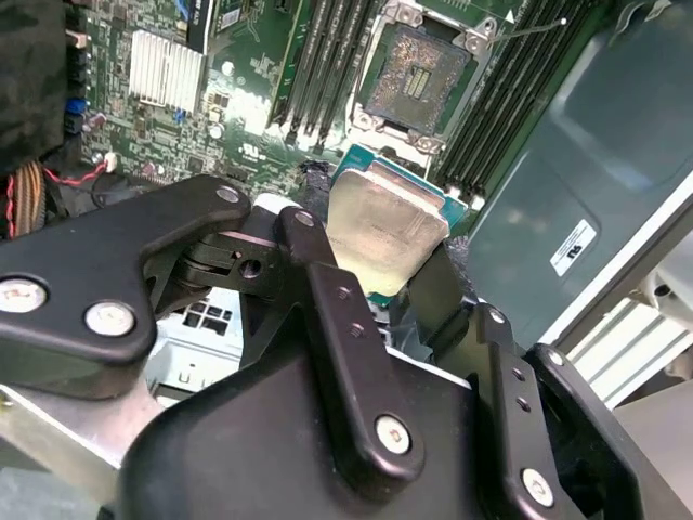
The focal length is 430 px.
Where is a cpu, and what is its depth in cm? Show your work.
Location: (381, 216)
Edges: (329, 197), (428, 258)
Apparent size = √((428 − 329)² + (258 − 197)²) = 116 px
True size ≈ 4.1 cm
Depth = focal length × true size ÷ apparent size = 430 × 4.1 ÷ 116 = 15.2 cm
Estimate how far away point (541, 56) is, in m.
0.272
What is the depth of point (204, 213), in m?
0.092
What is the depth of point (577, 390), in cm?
10.4
